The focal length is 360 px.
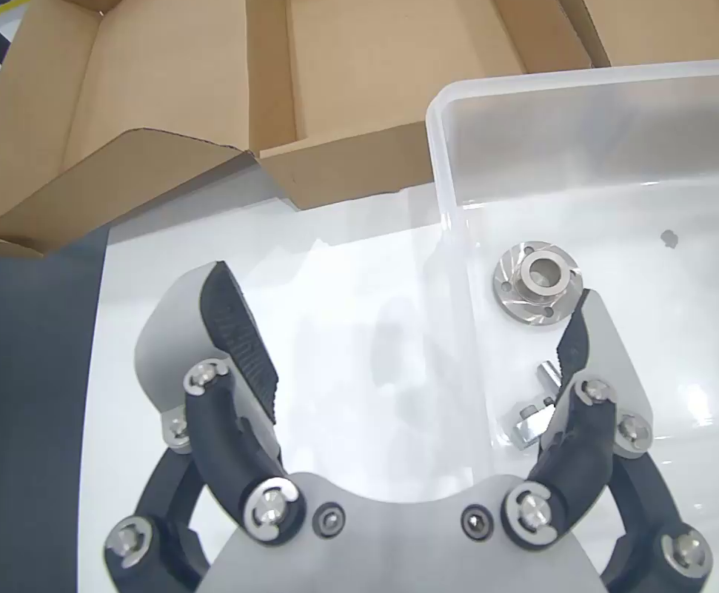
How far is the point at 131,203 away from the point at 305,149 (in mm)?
134

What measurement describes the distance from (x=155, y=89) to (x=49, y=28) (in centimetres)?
19.7

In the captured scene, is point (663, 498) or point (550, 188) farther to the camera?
point (550, 188)

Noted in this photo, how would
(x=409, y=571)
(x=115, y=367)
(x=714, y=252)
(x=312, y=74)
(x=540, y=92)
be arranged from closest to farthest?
(x=409, y=571) → (x=540, y=92) → (x=714, y=252) → (x=115, y=367) → (x=312, y=74)

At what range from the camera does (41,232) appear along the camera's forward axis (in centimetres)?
25.9

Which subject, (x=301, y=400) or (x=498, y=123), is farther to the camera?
(x=301, y=400)

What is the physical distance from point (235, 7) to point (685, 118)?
0.325m

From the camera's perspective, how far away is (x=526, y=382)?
0.211 m

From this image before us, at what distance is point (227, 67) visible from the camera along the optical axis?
0.246 meters

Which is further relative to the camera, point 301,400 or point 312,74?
point 312,74

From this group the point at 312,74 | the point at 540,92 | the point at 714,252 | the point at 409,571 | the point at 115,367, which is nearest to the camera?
the point at 409,571

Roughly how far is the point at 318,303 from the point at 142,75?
254 mm

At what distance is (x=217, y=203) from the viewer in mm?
298

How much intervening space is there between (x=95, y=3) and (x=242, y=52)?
29.1cm

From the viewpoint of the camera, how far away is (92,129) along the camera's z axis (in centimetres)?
31.3

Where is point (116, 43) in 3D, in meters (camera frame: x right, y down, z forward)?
(-0.243, -0.251, 0.340)

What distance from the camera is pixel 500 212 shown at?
0.797 feet

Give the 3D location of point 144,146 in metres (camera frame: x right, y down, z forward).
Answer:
(-0.121, -0.084, 0.200)

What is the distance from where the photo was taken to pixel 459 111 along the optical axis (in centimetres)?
17.2

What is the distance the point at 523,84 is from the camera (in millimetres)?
168

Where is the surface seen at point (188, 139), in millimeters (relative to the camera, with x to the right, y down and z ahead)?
(-99, -90, 204)

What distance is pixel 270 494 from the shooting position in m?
0.066

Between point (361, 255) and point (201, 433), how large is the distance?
0.192 meters
